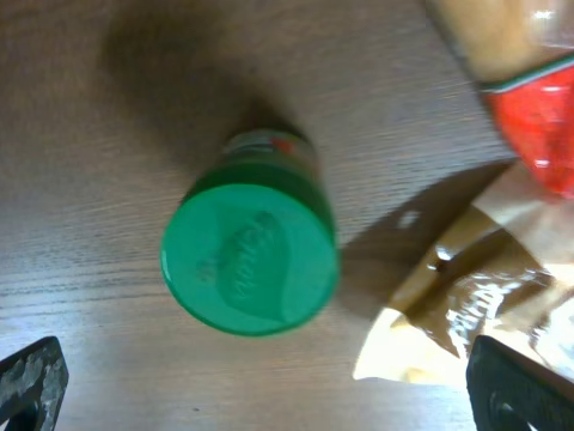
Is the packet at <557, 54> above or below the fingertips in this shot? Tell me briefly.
In the shot, the packet at <557, 54> is above the fingertips.

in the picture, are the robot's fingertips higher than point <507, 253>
No.

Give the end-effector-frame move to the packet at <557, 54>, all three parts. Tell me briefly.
10.8 cm to the right, 6.6 cm up and 8.5 cm forward.

